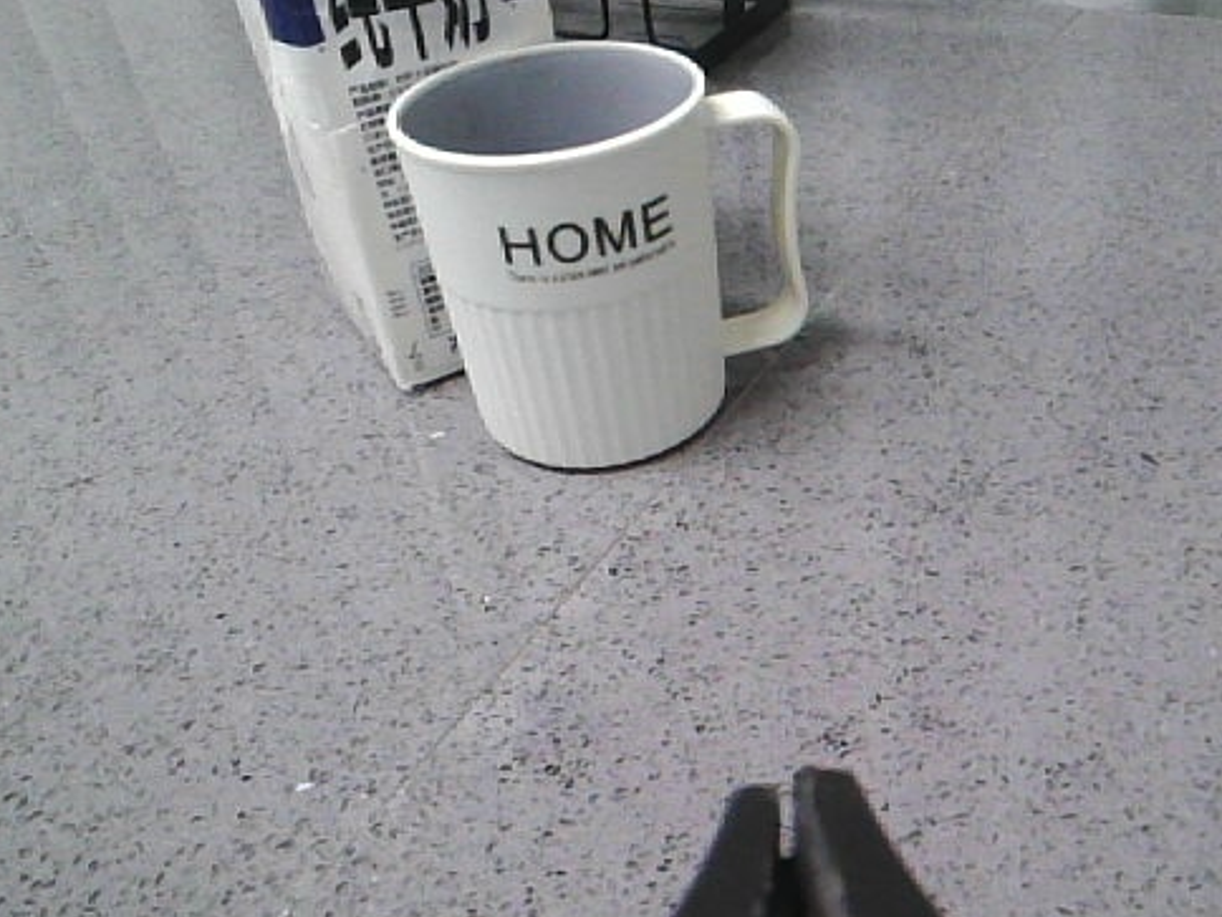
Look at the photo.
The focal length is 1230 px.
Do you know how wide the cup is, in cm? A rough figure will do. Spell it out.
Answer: Ten centimetres.
